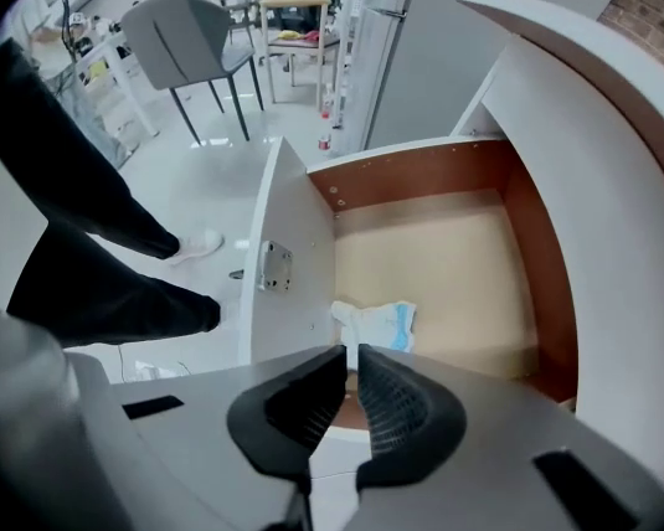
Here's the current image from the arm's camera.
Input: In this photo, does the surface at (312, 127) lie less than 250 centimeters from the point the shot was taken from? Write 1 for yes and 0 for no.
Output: 1
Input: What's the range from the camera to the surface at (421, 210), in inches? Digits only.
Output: 11.5
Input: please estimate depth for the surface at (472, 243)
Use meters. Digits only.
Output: 0.258
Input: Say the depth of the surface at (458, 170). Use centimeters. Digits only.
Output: 21.8
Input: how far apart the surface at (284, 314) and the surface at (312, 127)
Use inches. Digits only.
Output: 51.7
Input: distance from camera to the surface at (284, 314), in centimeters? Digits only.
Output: 19.0
